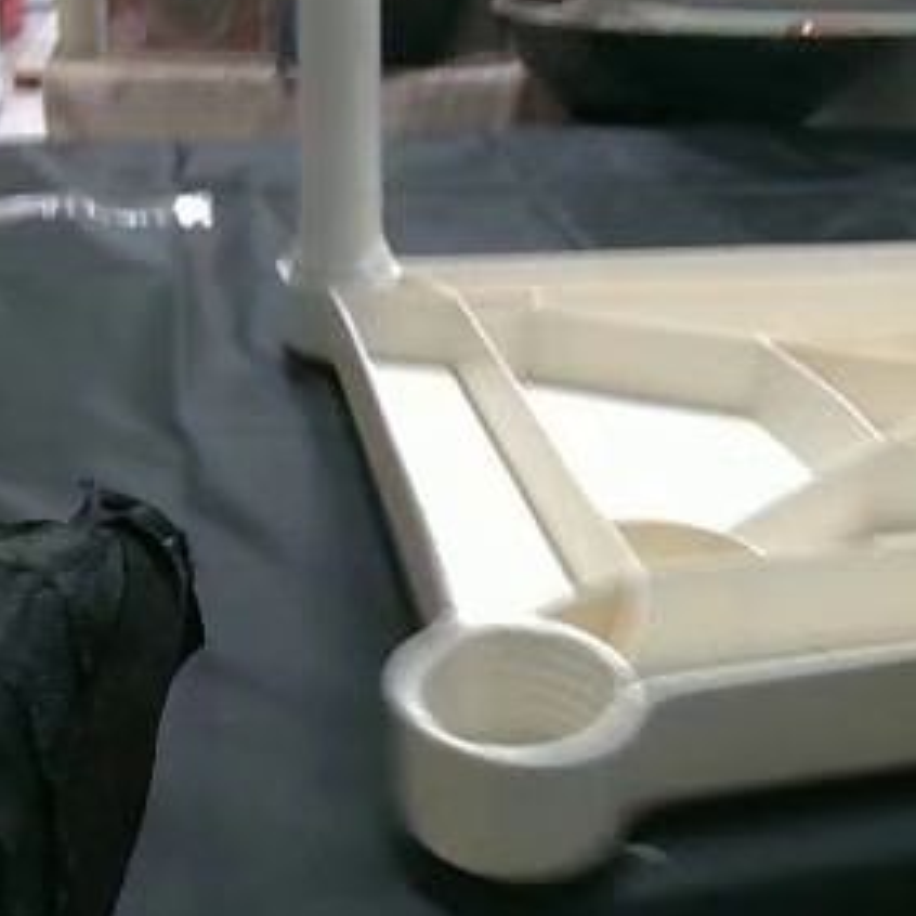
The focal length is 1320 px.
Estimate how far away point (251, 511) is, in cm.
47.3
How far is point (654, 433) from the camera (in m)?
0.539
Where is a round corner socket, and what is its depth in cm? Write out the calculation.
Position in the image: (521, 716)
Edges: (516, 622), (516, 878)
Size in the image = 878 - 622 = 256 px
True size: about 6.1 cm
Depth = focal length * true size / size in the image = 1320 * 6.1 / 256 = 31.5 cm
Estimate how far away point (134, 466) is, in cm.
50.2
